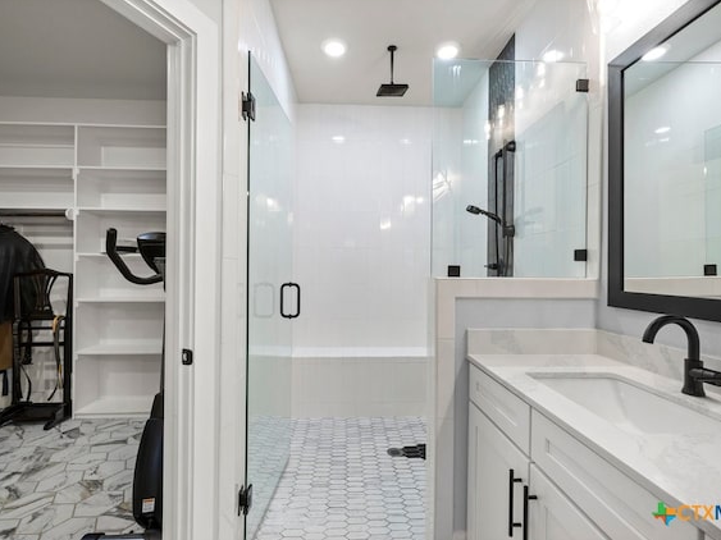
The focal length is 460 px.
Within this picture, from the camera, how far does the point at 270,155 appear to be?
2.36 m

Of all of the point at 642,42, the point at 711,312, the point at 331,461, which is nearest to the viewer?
the point at 711,312

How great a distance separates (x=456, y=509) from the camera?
1.82 metres

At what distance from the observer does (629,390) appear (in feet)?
4.65

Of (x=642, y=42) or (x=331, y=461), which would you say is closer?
(x=642, y=42)

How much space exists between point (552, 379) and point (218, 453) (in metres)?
1.19

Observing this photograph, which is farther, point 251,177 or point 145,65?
point 145,65

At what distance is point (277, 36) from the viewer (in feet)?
9.31

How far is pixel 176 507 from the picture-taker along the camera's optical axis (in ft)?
5.26

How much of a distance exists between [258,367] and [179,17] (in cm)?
139

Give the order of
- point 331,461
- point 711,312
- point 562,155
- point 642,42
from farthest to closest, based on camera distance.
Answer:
point 331,461 > point 562,155 > point 642,42 > point 711,312

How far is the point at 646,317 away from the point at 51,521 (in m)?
2.72

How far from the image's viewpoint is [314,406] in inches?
147

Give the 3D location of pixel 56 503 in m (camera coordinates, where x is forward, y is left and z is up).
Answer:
(2.34, 1.54, -1.19)

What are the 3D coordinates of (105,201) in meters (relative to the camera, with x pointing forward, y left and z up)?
(3.71, 2.06, 0.55)

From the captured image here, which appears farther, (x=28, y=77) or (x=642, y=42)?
(x=28, y=77)

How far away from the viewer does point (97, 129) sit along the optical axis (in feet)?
11.9

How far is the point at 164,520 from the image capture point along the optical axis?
5.35 feet

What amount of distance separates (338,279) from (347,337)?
1.73 ft

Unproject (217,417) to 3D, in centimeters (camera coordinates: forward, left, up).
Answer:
(165, 52, -53)

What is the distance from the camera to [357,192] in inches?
165

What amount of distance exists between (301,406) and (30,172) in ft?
9.18

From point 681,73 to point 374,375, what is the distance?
115 inches
